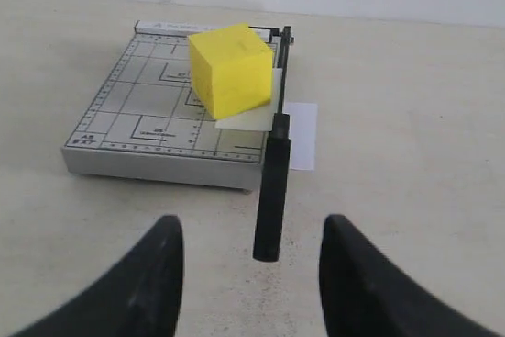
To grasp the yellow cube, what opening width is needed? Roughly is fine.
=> 8 cm
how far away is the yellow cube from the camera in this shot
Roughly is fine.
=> 40 cm
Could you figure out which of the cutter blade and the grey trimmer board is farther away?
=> the grey trimmer board
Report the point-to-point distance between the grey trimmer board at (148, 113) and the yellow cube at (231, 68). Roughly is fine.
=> 10 cm
